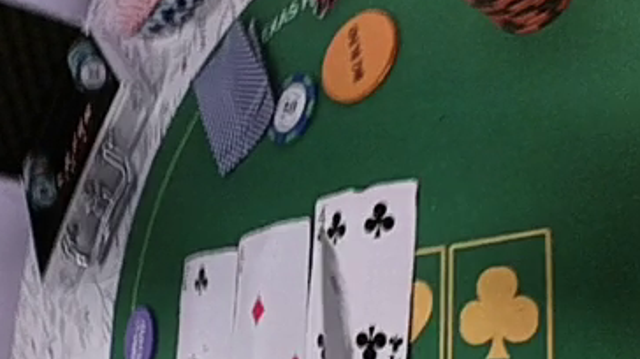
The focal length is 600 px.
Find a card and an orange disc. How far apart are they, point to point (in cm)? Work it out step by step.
Card: at (208, 293), depth ≈ 33.6 cm
Orange disc: at (359, 55), depth ≈ 28.3 cm
Difference across the image ≈ 14.8 cm
Depth difference = 33.6 − 28.3 = 5.3 cm
Distance = √(difference across the image² + depth difference²) = √(14.8² + 5.3²) = 15.7 cm
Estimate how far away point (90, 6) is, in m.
0.78
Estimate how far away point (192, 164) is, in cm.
38.9
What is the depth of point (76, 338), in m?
0.50
